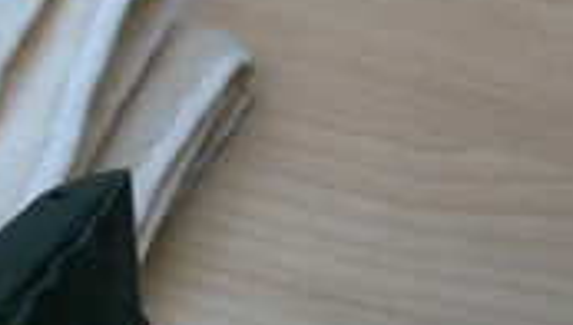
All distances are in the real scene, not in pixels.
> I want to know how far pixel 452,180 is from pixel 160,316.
7.7 cm.
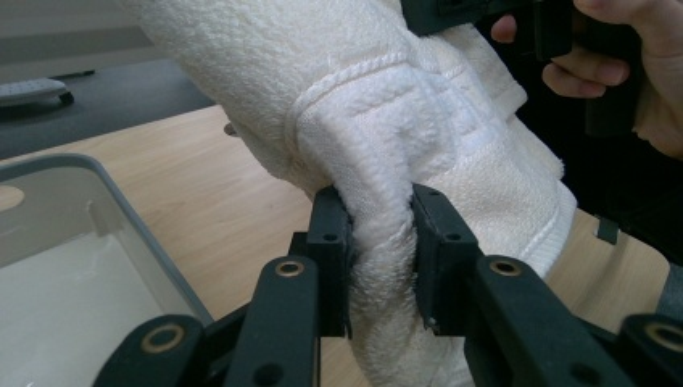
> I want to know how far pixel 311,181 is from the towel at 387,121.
3.6 cm.
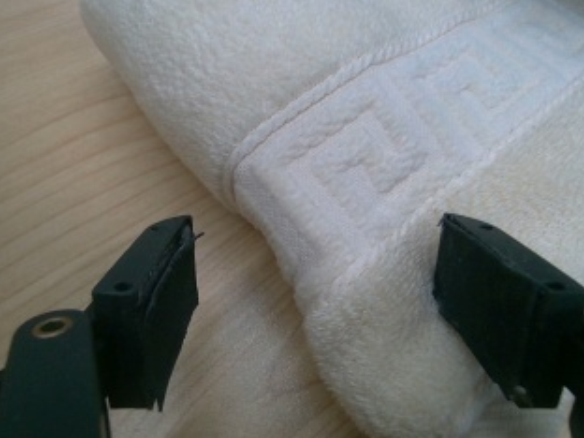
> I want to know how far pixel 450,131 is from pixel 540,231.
3.8 cm.
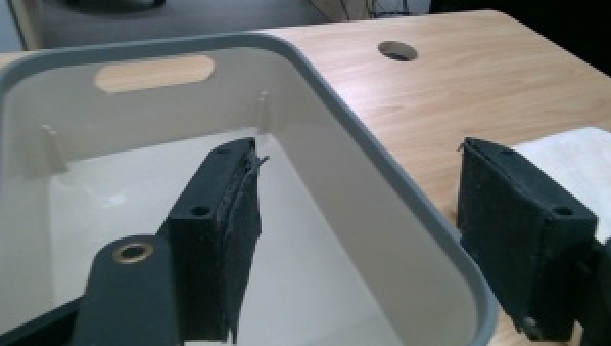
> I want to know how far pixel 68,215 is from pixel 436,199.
26.6 cm.
